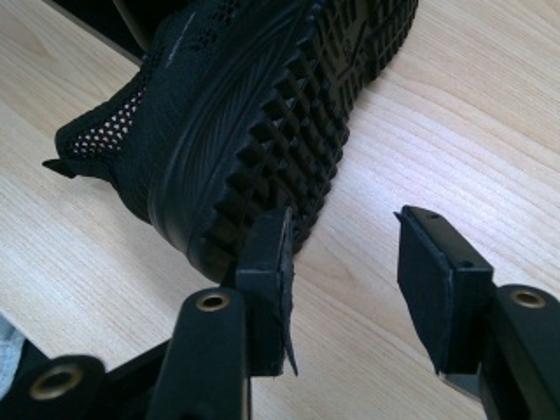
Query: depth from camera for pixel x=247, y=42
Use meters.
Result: 0.145 meters
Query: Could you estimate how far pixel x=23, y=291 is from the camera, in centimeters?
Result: 20.5 centimeters
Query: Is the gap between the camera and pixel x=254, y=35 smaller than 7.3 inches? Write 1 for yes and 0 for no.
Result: 1
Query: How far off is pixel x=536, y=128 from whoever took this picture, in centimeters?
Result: 21.4 centimeters
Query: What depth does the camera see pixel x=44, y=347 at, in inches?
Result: 7.7 inches
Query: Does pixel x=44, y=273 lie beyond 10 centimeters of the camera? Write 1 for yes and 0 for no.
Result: 1
